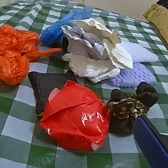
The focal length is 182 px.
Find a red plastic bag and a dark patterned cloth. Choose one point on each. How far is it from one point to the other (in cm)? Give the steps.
Red plastic bag: pixel (74, 118), depth: about 18.3 cm
Dark patterned cloth: pixel (130, 109), depth: about 19.5 cm
Offset across the image: about 6.6 cm
Depth offset = 19.5 - 18.3 = 1.2 cm
Total distance = sqrt(offset across the image^2 + depth offset^2) = sqrt(6.6^2 + 1.2^2) = 6.7 cm
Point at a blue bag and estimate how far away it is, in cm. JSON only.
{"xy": [57, 30], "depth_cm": 31.5}
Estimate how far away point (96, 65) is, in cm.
27.4
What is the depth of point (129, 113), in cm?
19.4
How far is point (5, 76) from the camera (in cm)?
21.5
